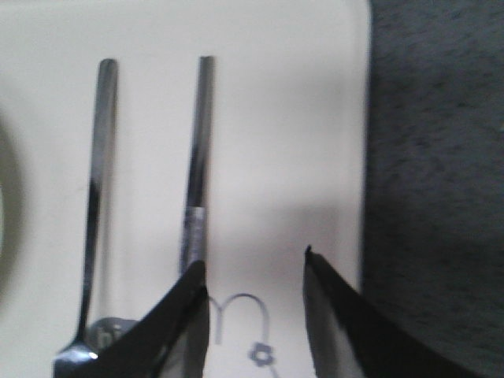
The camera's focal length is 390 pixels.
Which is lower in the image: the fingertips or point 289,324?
point 289,324

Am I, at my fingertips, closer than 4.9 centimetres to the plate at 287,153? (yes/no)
no

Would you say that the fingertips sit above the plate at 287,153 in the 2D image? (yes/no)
no

